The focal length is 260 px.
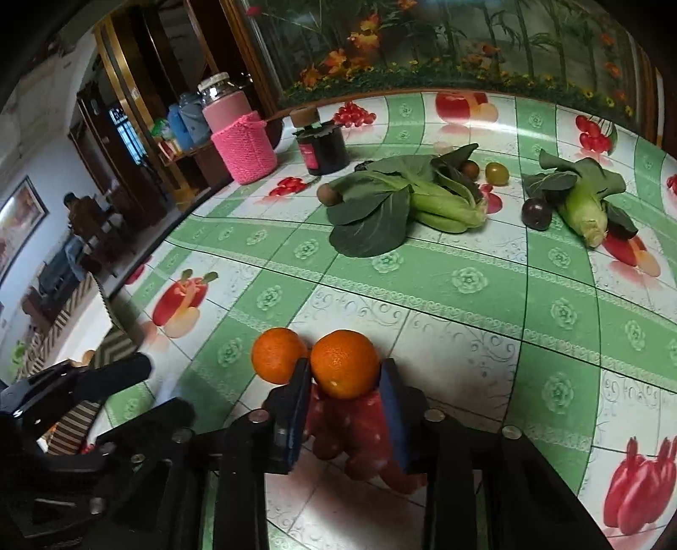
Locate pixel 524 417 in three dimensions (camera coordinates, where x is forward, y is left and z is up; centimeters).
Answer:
(9.3, -8.7, -5.6)

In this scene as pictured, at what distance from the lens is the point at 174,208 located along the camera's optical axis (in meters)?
2.908

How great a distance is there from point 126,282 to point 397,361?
383 millimetres

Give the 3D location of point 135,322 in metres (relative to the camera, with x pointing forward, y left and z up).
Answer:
(0.225, 0.231, -0.024)

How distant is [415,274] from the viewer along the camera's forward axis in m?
0.164

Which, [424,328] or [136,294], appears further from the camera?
[136,294]

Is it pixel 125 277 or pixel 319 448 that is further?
pixel 125 277

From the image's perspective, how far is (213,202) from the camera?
1.175 ft

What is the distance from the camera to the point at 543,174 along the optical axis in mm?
163

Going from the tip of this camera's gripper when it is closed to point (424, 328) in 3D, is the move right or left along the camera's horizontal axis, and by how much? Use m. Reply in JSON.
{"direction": "right", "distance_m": 0.045}

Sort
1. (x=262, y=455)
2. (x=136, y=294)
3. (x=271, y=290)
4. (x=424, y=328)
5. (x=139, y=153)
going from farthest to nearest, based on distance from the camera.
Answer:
(x=139, y=153) → (x=136, y=294) → (x=271, y=290) → (x=424, y=328) → (x=262, y=455)

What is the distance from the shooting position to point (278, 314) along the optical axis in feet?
0.572

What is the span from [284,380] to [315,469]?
4.9 centimetres

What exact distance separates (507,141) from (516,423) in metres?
0.336

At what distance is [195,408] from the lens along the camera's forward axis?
5.63 inches

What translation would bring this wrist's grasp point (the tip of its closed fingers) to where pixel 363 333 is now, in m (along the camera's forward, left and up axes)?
(0.019, -0.012, 0.018)

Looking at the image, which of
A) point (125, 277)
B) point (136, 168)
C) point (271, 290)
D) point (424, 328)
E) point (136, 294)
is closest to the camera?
point (424, 328)

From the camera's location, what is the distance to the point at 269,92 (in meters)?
0.954

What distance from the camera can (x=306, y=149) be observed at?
0.278 meters

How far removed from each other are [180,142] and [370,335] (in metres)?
1.850

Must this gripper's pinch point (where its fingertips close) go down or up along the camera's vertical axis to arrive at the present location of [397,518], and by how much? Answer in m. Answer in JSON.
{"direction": "down", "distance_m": 0.059}

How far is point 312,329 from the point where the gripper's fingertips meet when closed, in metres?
0.040

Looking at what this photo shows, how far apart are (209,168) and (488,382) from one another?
1.698 meters

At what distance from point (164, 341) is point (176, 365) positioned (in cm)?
3.7

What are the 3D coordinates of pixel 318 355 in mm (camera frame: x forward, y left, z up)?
(112, 10, -24)

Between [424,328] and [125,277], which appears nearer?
[424,328]

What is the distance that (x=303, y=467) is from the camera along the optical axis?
0.108 m
